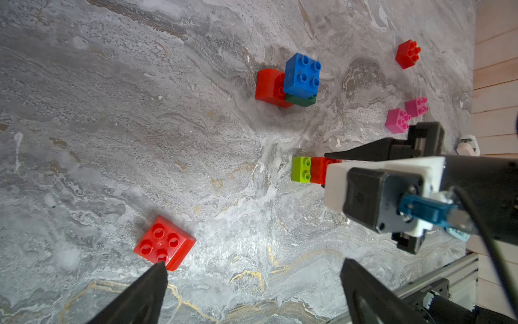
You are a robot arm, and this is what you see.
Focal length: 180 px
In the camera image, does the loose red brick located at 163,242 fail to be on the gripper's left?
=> no
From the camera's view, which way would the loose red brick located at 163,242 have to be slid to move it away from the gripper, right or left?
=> left
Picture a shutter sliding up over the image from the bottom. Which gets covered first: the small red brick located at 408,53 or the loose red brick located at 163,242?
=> the loose red brick
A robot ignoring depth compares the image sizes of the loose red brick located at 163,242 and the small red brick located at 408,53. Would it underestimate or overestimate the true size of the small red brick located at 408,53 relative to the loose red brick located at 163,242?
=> underestimate
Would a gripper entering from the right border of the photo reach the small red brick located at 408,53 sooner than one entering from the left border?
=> yes
